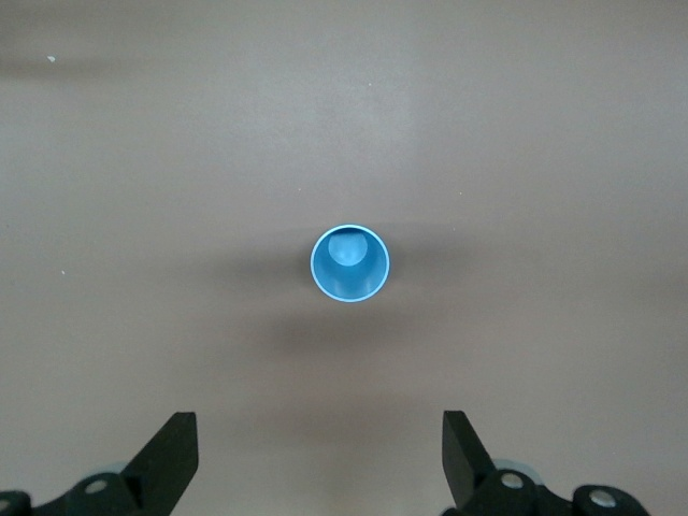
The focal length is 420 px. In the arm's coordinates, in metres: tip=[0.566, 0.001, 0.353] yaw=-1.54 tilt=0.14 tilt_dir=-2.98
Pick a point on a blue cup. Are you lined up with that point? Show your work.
Blue cup: pixel (349, 257)
Going straight down, the gripper lands at: (333, 246)
Offset right in the picture ≈ 0.021 m
Offset up in the picture ≈ -0.014 m
Picture right, in the arm's axes = (cos(yaw), sin(yaw)) = (cos(-1.54), sin(-1.54)) = (0.031, -1.000)
Picture up, in the arm's axes = (-sin(yaw), cos(yaw)) = (1.000, 0.031)
Move = offset right · picture right + offset up · picture up = 0.021 · (0.031, -1.000) + (-0.014) · (1.000, 0.031) = (-0.013, -0.021) m
New position = tip + move = (0.566, 0.001) + (-0.013, -0.021) = (0.553, -0.020) m
Length of the move = √((-0.013)² + (-0.021)²) = 0.025 m
Lined up (within 0.02 m)? 0.025 ≥ 0.02, so no
